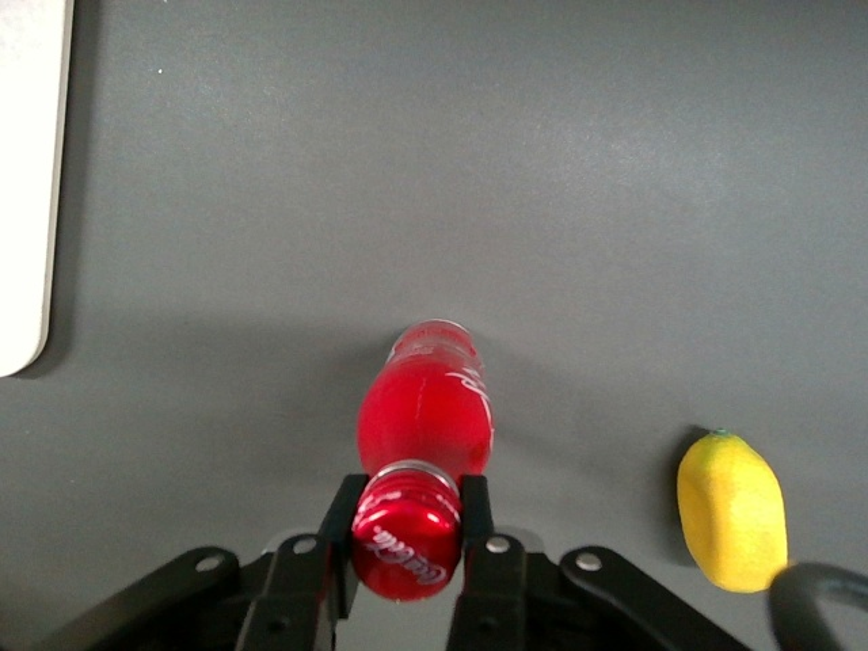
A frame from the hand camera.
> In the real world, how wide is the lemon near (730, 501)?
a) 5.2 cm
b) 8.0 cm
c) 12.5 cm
a)
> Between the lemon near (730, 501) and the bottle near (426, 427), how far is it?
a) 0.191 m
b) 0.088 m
a)
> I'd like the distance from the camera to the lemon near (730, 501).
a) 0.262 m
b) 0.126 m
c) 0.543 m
a)
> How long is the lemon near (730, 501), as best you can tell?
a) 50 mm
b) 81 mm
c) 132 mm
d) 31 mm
b)
